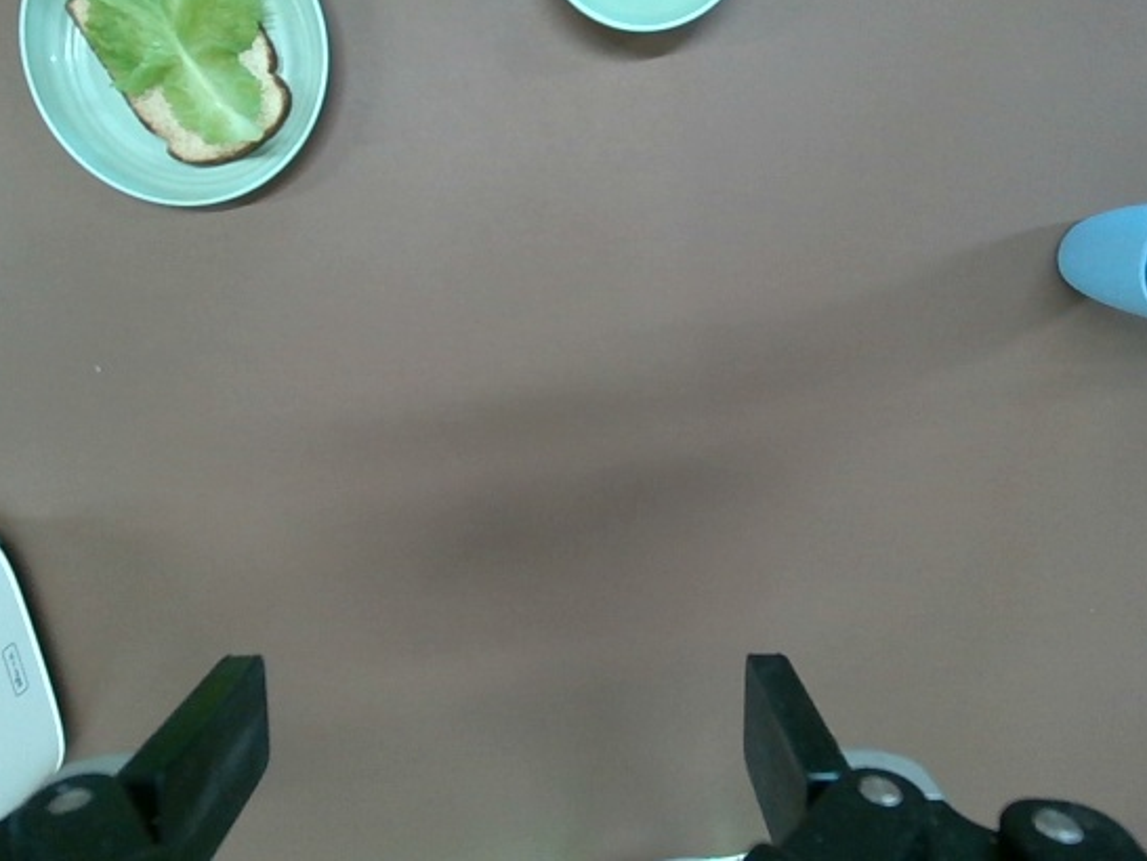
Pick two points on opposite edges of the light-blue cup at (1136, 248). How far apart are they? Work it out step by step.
Physical size ≈ 6.7 cm
Endpoints: (1125, 310), (1145, 205)
Apparent size = √((1145 - 1125)² + (310 - 205)²) = 107 px
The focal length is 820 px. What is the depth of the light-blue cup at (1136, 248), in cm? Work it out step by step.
Distance from the camera = focal length · physical size / apparent size = 820 · 6.7 / 107 = 51.3 cm
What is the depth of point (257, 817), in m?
0.663
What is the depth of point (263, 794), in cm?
66.0
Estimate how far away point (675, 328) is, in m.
0.589
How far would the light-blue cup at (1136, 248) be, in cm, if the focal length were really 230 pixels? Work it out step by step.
Distance from the camera = focal length · physical size / apparent size = 230 · 6.7 / 107 = 14.4 cm
